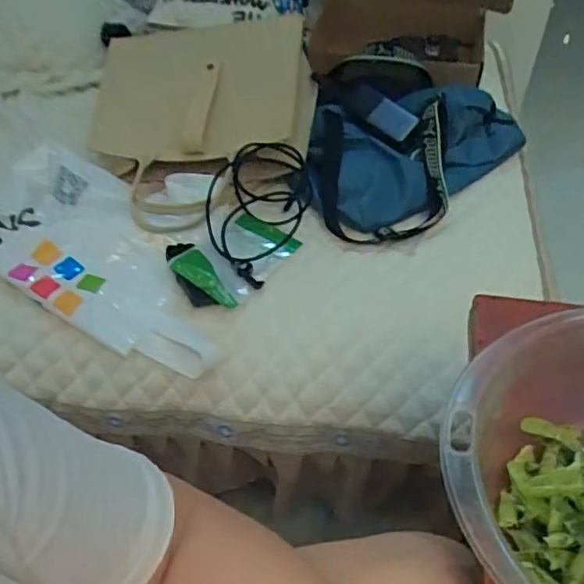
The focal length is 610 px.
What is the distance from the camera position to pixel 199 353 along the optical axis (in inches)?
30.25

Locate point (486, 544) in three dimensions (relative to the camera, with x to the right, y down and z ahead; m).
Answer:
(0.095, 0.123, 0.297)

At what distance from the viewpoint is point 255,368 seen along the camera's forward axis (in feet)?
2.531

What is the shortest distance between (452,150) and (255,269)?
0.368 meters

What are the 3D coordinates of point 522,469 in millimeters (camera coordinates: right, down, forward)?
(152, 117, 401)

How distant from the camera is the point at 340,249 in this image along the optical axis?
2.887 ft

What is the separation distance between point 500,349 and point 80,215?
0.677m

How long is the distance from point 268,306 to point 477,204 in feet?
1.213

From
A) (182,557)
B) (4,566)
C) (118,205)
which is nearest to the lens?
(4,566)

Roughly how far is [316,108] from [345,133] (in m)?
0.138

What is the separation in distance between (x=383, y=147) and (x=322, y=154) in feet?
0.325

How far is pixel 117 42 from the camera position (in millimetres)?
1088

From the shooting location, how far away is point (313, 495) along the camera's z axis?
831 mm

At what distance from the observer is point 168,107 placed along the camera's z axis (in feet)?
3.719

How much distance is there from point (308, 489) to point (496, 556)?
22.11 inches

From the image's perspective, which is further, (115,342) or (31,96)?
(31,96)

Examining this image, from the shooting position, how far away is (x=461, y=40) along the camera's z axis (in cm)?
118.9

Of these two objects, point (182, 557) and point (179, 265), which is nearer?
point (182, 557)

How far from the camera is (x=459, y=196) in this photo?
3.080ft

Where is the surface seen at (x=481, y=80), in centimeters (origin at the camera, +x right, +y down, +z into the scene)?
(33.3, -37.1, 106.7)

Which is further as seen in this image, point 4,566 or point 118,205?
point 118,205

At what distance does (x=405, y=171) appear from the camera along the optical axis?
924 millimetres

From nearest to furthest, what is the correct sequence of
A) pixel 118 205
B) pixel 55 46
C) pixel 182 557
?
pixel 182 557 < pixel 118 205 < pixel 55 46
